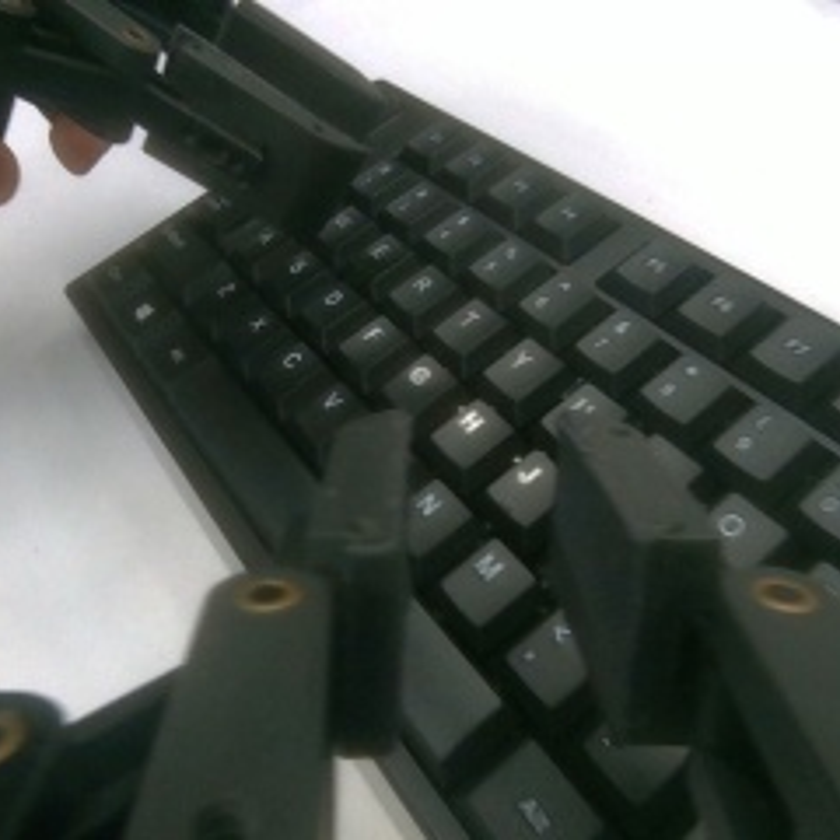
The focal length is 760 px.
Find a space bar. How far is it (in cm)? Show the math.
Position in the image: (250, 474)
Edge pixels: (197, 485), (279, 431)
Apparent size = sqrt((279 - 197)**2 + (485 - 431)**2) = 98 px
True size ~ 2.4 cm
Depth = focal length * true size / apparent size = 760 * 2.4 / 98 = 18.6 cm
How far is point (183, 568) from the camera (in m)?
0.182
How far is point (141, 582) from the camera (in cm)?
18.2
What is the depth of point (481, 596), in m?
0.140
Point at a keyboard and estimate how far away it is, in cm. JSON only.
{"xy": [484, 306], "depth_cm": 18.1}
